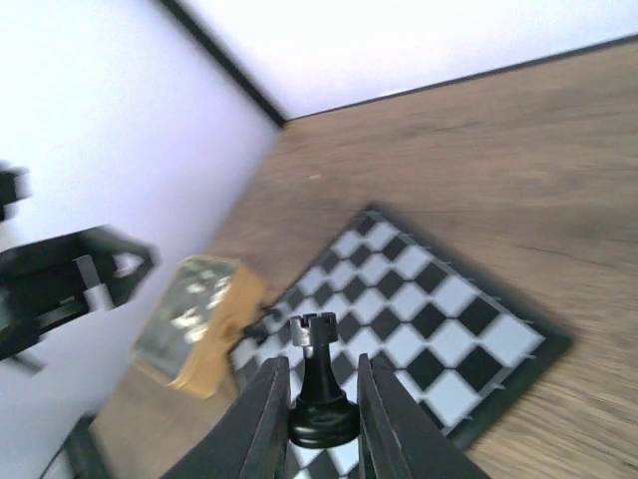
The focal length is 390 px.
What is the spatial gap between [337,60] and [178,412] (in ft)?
2.022

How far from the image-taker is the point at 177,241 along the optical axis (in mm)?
802

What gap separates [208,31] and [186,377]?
66.4 centimetres

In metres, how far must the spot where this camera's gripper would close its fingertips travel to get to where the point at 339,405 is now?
0.009

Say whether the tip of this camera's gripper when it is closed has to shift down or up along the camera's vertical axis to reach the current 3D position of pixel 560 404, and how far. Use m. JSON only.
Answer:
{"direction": "down", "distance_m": 0.081}

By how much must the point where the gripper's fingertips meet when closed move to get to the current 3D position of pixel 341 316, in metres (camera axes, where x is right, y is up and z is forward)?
(0.025, -0.049, 0.326)

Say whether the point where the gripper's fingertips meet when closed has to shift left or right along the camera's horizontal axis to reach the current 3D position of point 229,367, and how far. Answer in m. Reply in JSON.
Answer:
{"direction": "left", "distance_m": 0.113}

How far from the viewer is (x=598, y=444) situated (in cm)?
24.5

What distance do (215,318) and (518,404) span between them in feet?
1.184

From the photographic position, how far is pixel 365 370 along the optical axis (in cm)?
8.6

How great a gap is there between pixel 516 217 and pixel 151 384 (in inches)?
22.82

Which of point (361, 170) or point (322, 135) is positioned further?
point (322, 135)

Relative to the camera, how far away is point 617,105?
1.222 feet

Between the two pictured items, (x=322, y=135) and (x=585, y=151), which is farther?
(x=322, y=135)

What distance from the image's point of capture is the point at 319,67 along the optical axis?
717 mm

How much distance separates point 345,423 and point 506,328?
263 mm

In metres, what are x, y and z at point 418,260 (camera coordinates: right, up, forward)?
(0.104, -0.022, 0.399)

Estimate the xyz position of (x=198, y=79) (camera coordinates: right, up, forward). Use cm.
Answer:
(-24.6, 33.3, 80.4)

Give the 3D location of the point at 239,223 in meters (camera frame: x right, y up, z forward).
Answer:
(-0.148, 0.031, 0.743)

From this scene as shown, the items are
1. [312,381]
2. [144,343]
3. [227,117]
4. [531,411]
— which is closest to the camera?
[312,381]

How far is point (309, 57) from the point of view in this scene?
709mm

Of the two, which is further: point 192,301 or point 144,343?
point 192,301

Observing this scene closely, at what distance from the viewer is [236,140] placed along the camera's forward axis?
871 millimetres

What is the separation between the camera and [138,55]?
725 mm

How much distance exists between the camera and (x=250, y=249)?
0.659m

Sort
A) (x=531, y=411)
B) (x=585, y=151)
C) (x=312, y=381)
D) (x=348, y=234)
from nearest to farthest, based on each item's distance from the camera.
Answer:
1. (x=312, y=381)
2. (x=531, y=411)
3. (x=585, y=151)
4. (x=348, y=234)

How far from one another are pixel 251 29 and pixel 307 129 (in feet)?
0.682
